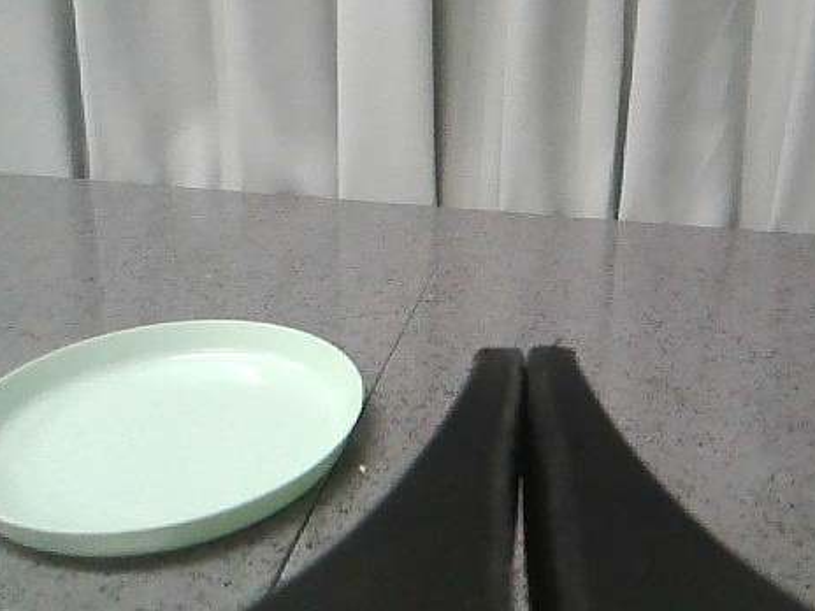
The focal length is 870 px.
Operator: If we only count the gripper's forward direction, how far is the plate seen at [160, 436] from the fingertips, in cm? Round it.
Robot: Roughly 25cm
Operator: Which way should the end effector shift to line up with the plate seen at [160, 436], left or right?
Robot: Left
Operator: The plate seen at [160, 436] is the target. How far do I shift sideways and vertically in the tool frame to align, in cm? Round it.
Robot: Left by 18cm, then down by 19cm
